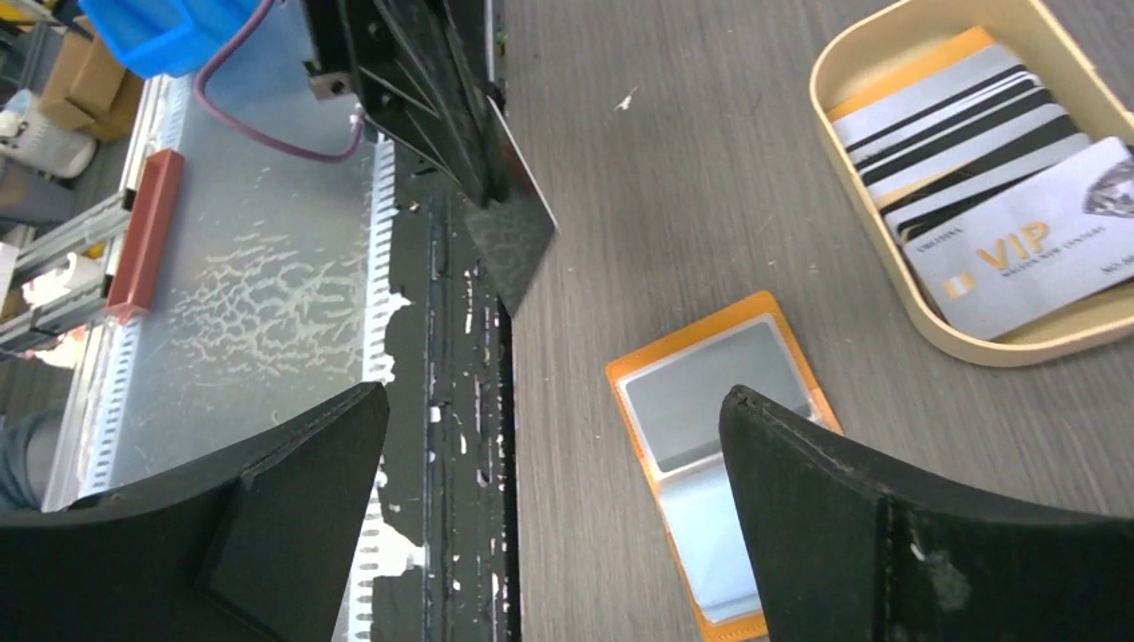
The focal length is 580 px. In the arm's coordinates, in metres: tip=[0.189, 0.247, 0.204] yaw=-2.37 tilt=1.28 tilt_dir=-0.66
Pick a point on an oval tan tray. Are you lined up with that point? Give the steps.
Oval tan tray: at (1077, 83)
Spot straight below the gripper: (701, 476)
Error right in the picture ~ 0.188 m
Error up in the picture ~ 0.153 m
Picture right, in the arm's axes = (cos(yaw), sin(yaw)) = (cos(-2.37), sin(-2.37)) = (-0.717, -0.697)
Picture up, in the arm's axes = (-sin(yaw), cos(yaw)) = (0.697, -0.717)
Move = error right * picture right + error up * picture up = 0.188 * (-0.717, -0.697) + 0.153 * (0.697, -0.717) = (-0.028, -0.241) m
Target = tip + move = (0.189, 0.247) + (-0.028, -0.241) = (0.161, 0.006) m
Length of the move = sqrt((-0.028)**2 + (-0.241)**2) = 0.243 m
Lined up (within 0.02 m)? 0.243 >= 0.02, so no
